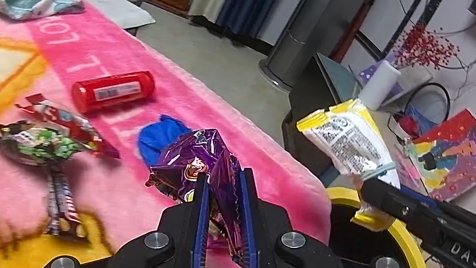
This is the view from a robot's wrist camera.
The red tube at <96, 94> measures 3.1 cm across.
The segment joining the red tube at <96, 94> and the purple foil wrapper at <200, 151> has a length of 18.7 cm.
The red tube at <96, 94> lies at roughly 28.2 cm from the camera.
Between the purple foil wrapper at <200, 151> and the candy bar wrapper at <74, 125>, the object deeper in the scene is the candy bar wrapper.
